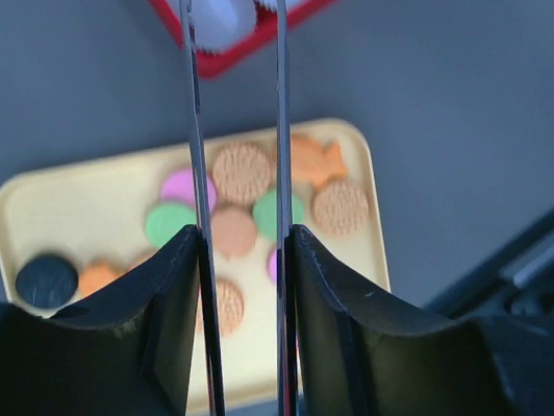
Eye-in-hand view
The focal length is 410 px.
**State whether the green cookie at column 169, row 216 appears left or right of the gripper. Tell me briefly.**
Left!

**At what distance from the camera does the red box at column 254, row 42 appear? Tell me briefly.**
Around 29.0 cm.

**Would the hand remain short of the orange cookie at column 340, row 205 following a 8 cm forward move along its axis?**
yep

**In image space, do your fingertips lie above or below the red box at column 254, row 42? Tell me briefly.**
The fingertips appear below the red box at column 254, row 42 in the image.

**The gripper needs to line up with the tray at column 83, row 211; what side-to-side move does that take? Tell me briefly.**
It's 13.1 cm left.

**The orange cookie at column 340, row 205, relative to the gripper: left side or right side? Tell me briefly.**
My answer: right.

